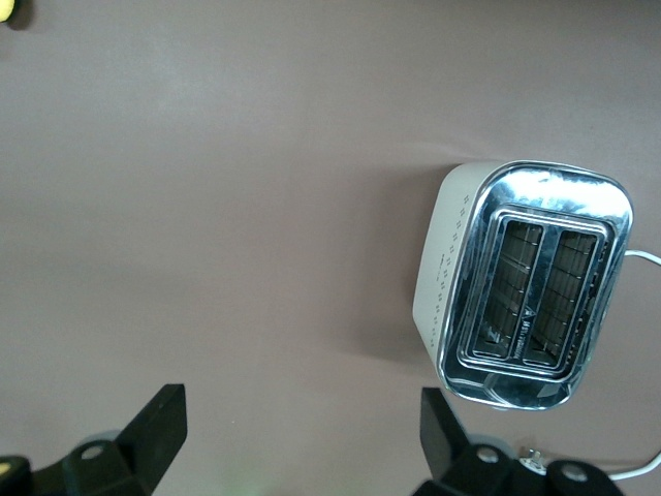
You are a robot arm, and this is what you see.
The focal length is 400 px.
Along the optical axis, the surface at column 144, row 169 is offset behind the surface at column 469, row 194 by 15.6 cm.
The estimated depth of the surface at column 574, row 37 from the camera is 50.2 cm.
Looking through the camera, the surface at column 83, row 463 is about 10.0 cm away.
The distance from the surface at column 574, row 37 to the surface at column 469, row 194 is 29.6 cm.
